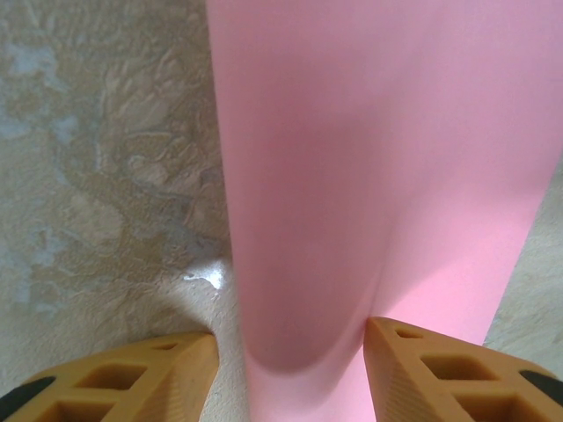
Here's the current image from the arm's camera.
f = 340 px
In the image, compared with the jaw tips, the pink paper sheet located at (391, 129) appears higher.
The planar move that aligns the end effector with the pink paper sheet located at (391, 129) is 2.0 centimetres to the right and 5.8 centimetres up.
